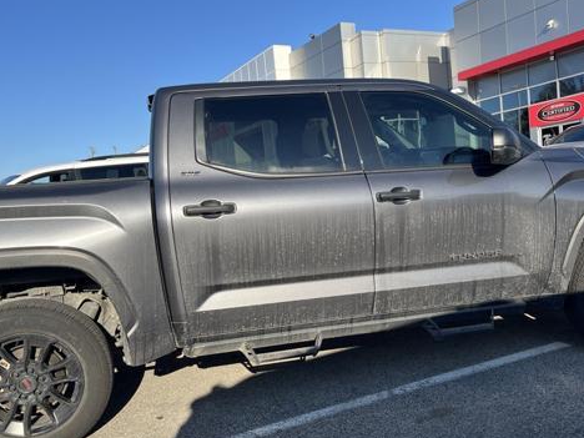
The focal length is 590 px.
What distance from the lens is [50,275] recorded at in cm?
343

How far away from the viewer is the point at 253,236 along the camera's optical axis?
11.1 ft

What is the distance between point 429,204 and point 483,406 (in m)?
1.25

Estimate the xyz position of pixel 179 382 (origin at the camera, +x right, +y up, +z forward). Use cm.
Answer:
(-83, -120, 434)

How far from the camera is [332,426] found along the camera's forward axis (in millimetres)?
3358

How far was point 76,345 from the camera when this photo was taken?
331 centimetres

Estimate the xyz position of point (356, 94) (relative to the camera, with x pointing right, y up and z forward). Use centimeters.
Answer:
(42, 81, 381)

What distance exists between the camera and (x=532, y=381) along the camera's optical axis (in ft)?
12.2

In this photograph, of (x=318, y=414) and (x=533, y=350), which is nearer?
(x=318, y=414)

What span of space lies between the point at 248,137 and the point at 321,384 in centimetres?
172

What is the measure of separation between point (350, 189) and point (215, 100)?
100cm

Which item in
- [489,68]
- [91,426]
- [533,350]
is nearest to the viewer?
[91,426]

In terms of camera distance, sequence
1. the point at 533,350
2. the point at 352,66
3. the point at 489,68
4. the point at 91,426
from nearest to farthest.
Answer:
the point at 91,426 < the point at 533,350 < the point at 489,68 < the point at 352,66

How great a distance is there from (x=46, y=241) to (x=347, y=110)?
6.32 ft

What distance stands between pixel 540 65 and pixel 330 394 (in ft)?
68.0

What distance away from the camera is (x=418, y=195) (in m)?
3.58

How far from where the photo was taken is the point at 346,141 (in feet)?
12.1

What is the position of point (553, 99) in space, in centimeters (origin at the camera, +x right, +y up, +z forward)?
(931, 427, 2075)

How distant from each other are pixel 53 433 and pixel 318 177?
6.85ft

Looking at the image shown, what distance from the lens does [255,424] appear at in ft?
11.4

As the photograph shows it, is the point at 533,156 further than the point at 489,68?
No

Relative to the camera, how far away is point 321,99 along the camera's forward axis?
3.77 m

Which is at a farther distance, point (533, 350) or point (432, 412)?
point (533, 350)
